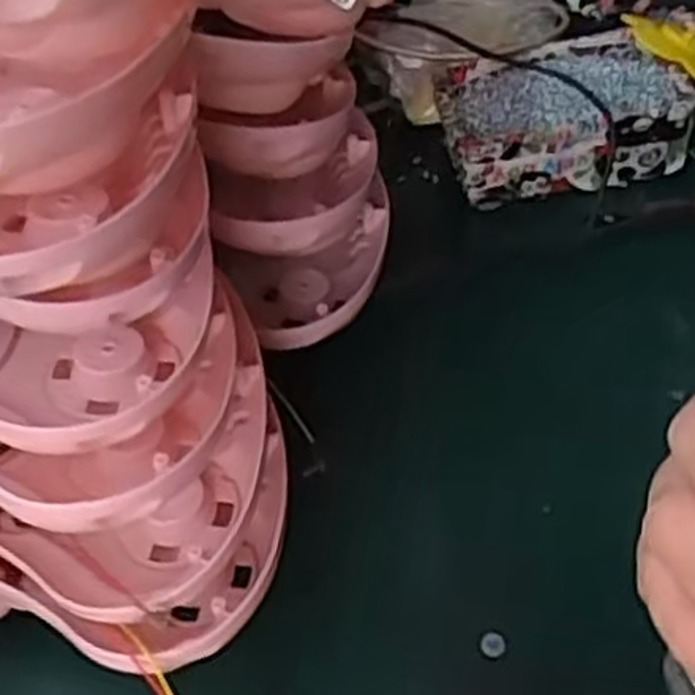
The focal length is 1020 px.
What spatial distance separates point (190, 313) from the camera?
1.383 feet

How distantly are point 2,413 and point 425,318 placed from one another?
0.262 meters

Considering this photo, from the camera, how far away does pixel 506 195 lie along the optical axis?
642 mm

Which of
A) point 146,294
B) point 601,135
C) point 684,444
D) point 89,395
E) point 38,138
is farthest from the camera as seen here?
point 601,135

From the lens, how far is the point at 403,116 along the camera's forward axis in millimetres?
706

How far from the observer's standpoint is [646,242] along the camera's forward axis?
0.608 metres

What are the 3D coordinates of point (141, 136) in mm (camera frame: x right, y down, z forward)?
(-81, -83, 395)

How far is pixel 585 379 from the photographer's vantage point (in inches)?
21.28

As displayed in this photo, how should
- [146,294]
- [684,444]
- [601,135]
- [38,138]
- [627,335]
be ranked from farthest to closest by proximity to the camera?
[601,135]
[627,335]
[146,294]
[38,138]
[684,444]

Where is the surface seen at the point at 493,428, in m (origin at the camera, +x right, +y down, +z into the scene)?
(0.076, 0.042, 0.535)

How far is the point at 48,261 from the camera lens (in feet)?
0.963

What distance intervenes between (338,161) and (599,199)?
0.550 feet

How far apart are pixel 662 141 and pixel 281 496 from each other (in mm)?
337

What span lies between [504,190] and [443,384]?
0.521 feet

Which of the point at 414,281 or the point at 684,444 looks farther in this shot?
the point at 414,281

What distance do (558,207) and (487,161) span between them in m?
0.058

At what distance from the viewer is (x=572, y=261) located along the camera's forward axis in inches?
24.05

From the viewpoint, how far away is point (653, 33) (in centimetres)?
63.4

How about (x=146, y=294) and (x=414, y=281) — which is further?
(x=414, y=281)

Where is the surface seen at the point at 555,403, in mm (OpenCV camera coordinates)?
(108, 29, 537)

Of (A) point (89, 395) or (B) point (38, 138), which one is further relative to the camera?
(A) point (89, 395)

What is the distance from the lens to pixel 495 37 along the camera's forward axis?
2.238 feet
